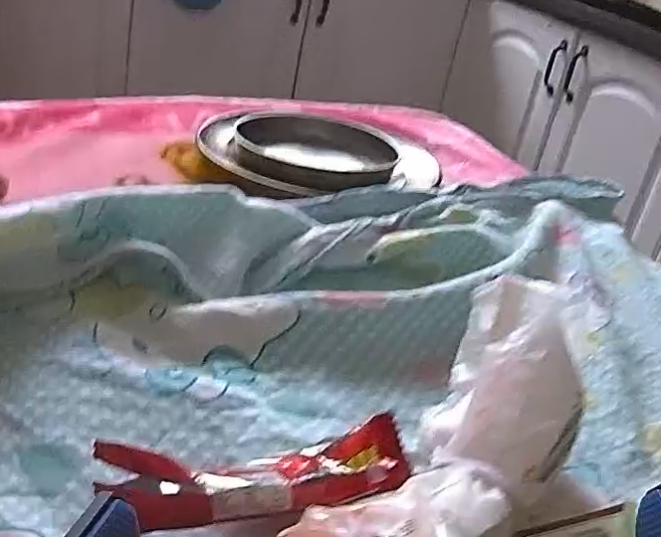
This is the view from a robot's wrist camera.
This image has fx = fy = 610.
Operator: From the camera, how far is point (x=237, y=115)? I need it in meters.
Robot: 0.532
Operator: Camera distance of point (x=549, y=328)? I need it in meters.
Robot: 0.207
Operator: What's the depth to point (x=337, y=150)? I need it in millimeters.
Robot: 521
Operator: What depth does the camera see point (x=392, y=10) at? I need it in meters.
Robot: 1.463
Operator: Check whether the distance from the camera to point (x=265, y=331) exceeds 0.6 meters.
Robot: No
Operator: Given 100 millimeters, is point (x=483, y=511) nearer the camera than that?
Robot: No
